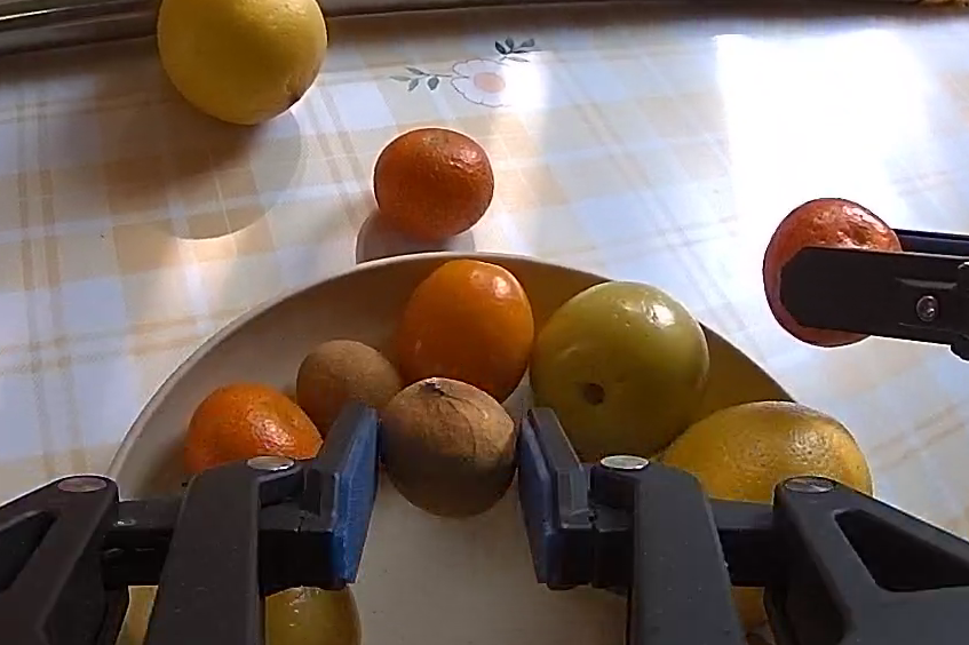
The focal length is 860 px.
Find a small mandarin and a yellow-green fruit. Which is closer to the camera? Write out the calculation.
Small mandarin: pixel (434, 184), depth: about 26.2 cm
Yellow-green fruit: pixel (620, 365), depth: about 20.7 cm
Depths: 20.7 < 26.2
Closer: yellow-green fruit
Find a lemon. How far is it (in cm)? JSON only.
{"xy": [243, 39], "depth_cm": 26.3}
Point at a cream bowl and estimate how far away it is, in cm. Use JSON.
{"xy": [231, 353], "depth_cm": 20.6}
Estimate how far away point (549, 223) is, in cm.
29.5
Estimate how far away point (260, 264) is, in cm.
25.9
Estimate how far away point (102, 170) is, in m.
0.27
